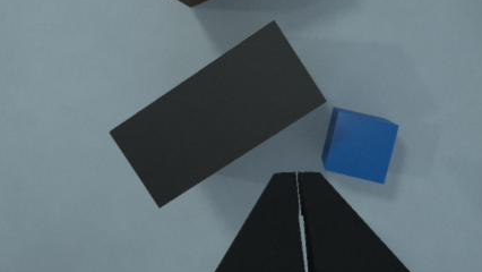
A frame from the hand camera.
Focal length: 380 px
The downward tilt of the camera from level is 77 degrees.
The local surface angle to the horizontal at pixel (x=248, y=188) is 0 degrees.
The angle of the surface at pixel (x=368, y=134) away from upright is 90 degrees.
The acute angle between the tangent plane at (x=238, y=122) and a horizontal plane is 0 degrees.
